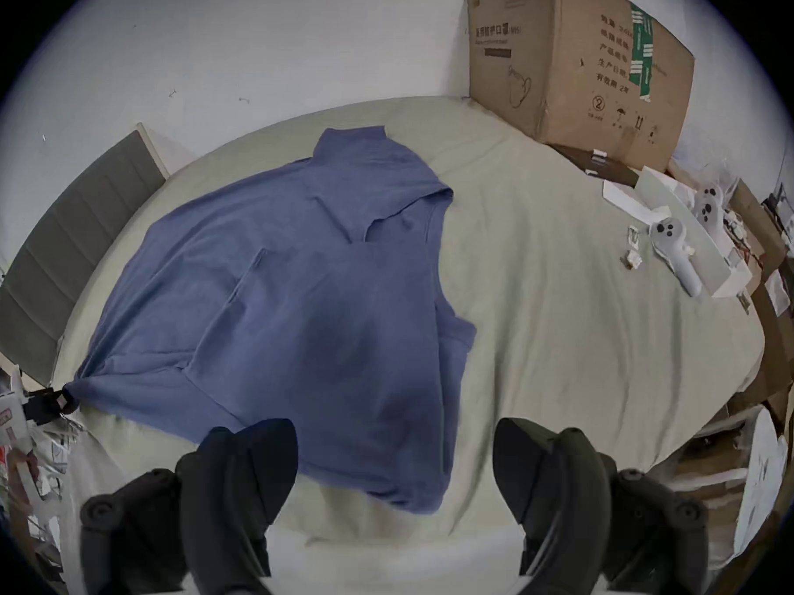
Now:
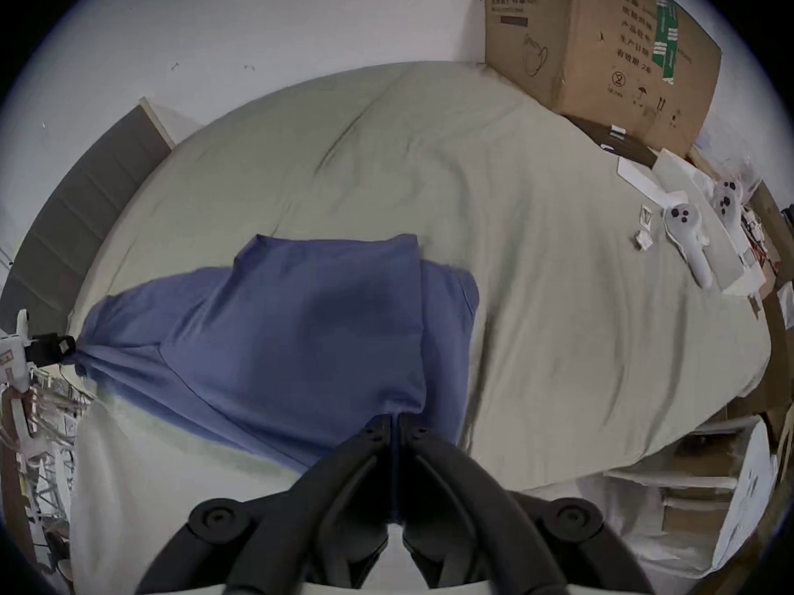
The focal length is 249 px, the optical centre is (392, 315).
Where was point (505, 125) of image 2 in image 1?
[496, 158]
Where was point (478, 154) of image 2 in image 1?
[473, 187]
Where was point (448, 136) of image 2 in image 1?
[444, 170]
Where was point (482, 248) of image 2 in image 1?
[486, 278]
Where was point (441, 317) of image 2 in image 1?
[452, 348]
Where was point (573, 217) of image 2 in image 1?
[567, 244]
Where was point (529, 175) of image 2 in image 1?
[523, 206]
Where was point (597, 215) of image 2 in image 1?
[590, 241]
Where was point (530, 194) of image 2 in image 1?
[526, 224]
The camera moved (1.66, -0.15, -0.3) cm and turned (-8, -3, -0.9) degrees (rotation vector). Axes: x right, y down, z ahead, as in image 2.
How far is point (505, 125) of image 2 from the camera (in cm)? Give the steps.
Same point in image 1: (496, 158)
Lens distortion: too large to triangulate
Depth by eye ≈ 29.9 cm
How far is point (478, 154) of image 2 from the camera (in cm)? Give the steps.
Same point in image 1: (473, 187)
Lens distortion: too large to triangulate
Depth by eye ≈ 26.3 cm
